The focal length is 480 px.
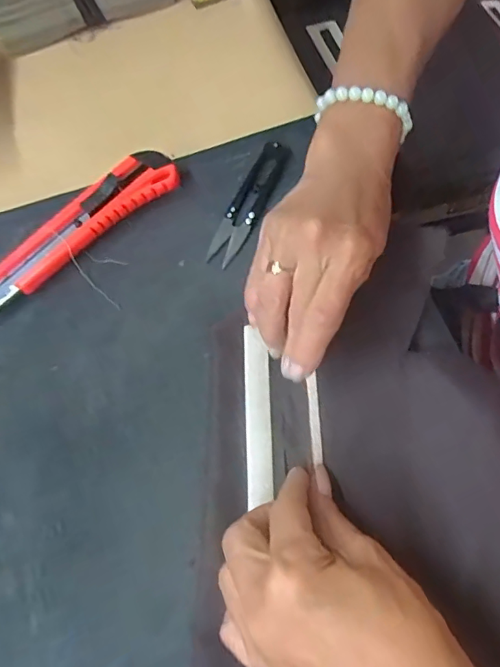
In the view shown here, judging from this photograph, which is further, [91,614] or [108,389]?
[108,389]

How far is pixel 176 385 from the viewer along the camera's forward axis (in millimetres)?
294

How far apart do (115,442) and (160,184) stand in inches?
6.71

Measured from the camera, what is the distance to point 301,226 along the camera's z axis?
245 millimetres

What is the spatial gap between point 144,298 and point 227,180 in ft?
0.344

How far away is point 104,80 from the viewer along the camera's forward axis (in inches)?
19.76

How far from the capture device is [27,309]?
1.096ft

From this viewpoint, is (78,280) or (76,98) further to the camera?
(76,98)

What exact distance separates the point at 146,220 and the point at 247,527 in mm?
216

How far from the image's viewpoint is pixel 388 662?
16.6 centimetres

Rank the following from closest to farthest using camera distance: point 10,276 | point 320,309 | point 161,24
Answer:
point 320,309 < point 10,276 < point 161,24

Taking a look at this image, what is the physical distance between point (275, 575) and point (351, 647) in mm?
38

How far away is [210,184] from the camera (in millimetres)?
350

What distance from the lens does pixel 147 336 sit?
1.026ft

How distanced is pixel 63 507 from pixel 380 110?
0.284 m

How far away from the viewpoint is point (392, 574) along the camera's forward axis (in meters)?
0.191

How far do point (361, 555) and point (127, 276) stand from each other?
0.226 m

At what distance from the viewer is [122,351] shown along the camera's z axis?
310mm

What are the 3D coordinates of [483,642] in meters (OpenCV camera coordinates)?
(0.112, 0.146, 0.211)

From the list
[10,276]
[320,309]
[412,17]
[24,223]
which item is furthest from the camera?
[24,223]

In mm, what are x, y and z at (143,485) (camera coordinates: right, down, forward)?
(-54, 83, 278)

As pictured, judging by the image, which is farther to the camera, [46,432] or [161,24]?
[161,24]

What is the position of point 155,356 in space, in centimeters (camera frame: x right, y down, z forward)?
(-5.3, 1.3, 30.4)
